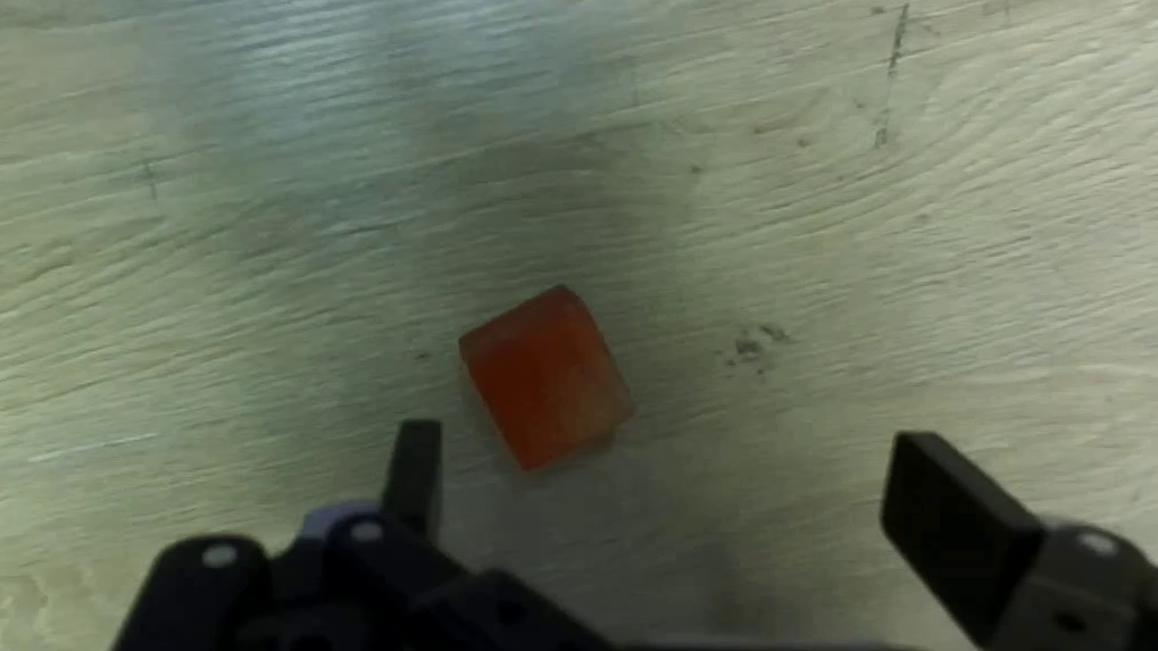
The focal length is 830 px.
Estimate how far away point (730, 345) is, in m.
0.29
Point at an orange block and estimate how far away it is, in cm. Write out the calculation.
Location: (538, 358)
Endpoints: (512, 309), (581, 446)
Size in pixels = sqrt((581 - 512)^2 + (446 - 309)^2) = 153 px
Real size ≈ 5.1 cm
Depth = focal length * real size / size in pixels = 830 * 5.1 / 153 = 27.7 cm
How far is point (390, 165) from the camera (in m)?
0.27
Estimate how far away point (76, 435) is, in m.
0.28
